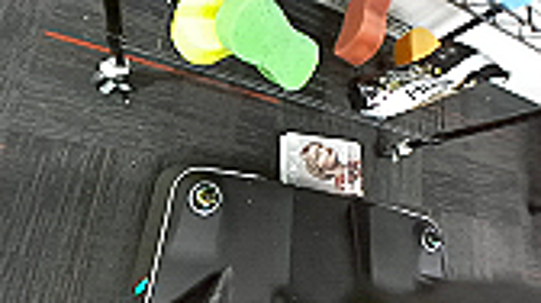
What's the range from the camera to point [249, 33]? 50.4 cm
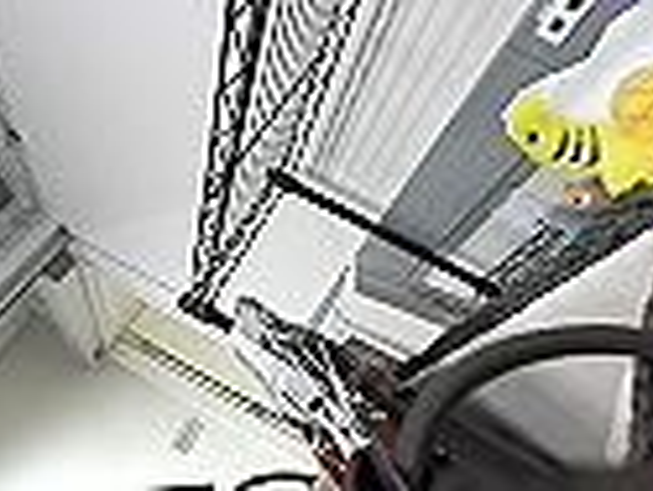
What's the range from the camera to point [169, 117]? 100.7 cm
